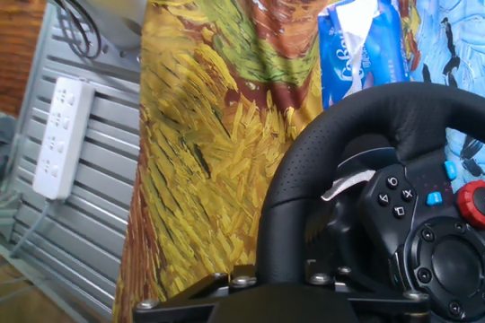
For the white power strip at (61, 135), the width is 6.5 cm.
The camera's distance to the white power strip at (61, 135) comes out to 65.8 cm.
